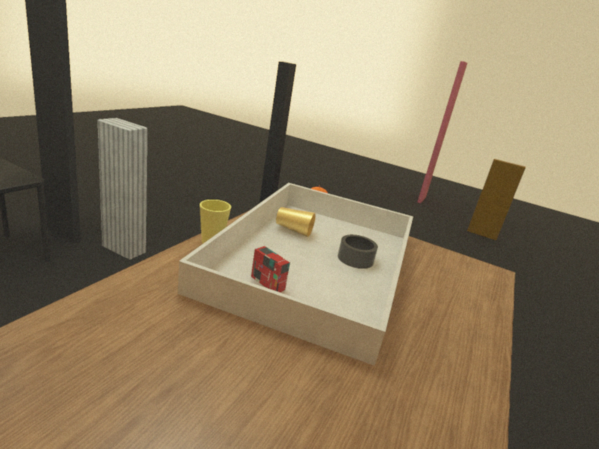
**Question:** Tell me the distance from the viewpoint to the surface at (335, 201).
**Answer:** ~127 cm

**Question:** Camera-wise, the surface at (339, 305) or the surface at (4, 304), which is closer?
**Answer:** the surface at (339, 305)

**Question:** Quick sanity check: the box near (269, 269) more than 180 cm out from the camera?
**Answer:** no

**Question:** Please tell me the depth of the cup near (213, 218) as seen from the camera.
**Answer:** ~96 cm

